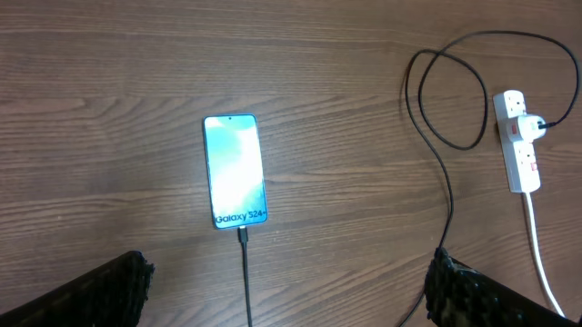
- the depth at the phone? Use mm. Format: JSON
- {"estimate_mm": 416}
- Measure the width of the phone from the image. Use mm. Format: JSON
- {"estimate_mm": 74}
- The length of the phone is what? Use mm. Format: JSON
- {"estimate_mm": 155}
